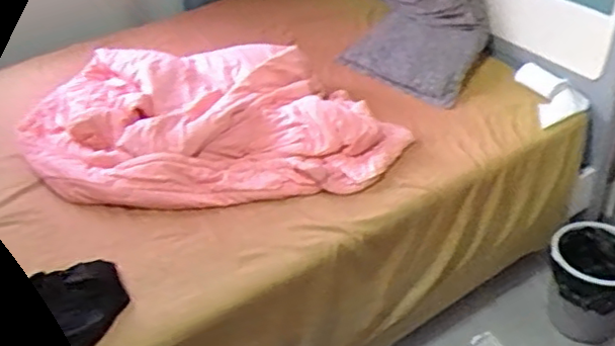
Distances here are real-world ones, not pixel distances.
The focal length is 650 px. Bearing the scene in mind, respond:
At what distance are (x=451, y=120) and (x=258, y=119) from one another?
54.2cm

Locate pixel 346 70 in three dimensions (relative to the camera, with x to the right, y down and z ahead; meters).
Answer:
(0.124, -0.328, 2.074)

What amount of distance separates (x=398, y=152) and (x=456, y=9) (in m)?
0.628

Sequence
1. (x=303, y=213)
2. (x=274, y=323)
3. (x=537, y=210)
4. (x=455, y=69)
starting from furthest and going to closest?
(x=455, y=69) → (x=537, y=210) → (x=303, y=213) → (x=274, y=323)

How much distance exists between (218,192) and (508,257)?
864 millimetres

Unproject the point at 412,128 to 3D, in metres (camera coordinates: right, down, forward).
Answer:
(0.304, -0.128, 1.887)

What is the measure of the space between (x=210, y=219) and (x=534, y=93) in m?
1.011

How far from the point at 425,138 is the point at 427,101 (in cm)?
16.5

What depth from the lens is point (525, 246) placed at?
1.878 metres

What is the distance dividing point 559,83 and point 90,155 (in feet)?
4.471

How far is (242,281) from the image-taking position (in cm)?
148.3

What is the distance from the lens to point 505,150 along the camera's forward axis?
1710 millimetres

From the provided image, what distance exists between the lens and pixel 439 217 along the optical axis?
5.466 feet

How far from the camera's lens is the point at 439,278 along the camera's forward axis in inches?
66.75

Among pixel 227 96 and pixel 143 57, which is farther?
pixel 143 57

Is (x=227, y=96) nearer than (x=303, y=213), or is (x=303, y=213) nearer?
(x=303, y=213)

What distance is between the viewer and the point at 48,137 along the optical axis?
1932 millimetres

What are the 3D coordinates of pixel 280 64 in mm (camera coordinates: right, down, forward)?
(-83, -338, 2021)

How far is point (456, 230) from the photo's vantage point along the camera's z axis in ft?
5.498

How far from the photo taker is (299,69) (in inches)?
80.05

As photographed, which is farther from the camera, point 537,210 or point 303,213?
point 537,210

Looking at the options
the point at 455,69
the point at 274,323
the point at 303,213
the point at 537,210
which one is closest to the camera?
the point at 274,323

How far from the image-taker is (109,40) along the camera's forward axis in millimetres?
2679
